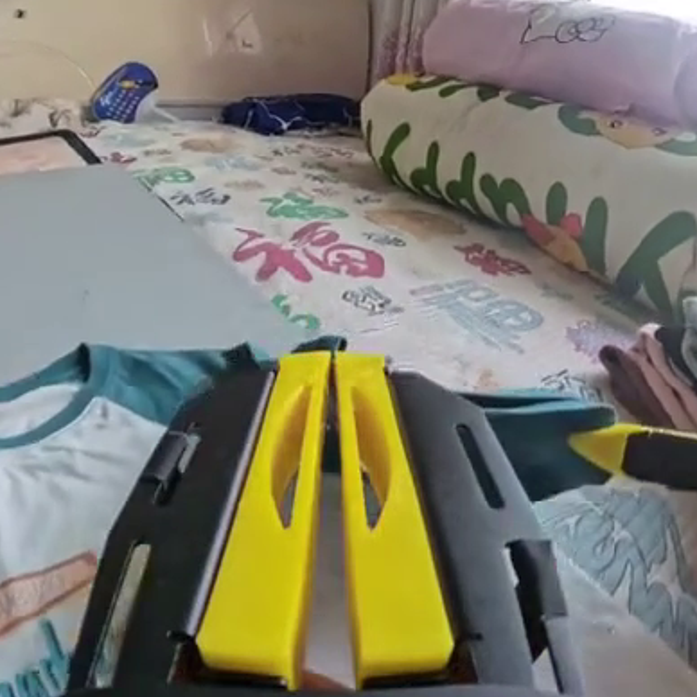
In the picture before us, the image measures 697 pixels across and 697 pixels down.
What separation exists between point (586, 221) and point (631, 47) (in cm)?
60.9

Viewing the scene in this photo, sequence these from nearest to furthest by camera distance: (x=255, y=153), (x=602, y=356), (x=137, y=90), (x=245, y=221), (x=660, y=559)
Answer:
(x=660, y=559) → (x=602, y=356) → (x=245, y=221) → (x=255, y=153) → (x=137, y=90)

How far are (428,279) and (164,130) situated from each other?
78.70 inches

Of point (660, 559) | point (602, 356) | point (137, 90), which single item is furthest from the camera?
point (137, 90)

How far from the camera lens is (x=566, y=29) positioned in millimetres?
1448

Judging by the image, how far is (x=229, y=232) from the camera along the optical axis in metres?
1.282

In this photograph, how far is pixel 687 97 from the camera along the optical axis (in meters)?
1.178

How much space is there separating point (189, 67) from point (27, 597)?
133.43 inches

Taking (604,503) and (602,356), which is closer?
(604,503)

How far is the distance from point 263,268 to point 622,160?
102.0cm

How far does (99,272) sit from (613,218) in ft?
4.236

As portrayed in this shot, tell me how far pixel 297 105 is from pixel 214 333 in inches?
102.83

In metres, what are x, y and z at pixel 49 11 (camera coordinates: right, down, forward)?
(-1.802, -2.048, 2.316)

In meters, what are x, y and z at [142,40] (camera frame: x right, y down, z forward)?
(-1.303, -1.971, 2.704)

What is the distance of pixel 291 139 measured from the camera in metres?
2.659

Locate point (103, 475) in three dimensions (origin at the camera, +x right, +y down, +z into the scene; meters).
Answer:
(-0.284, 0.148, 0.533)

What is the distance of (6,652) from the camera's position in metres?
0.331

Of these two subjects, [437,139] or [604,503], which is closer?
[604,503]

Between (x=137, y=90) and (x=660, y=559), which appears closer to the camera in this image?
(x=660, y=559)

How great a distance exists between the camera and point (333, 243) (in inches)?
50.16

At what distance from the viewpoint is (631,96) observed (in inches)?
51.53

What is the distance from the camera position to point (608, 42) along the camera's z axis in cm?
132.2

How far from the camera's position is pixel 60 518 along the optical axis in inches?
18.39
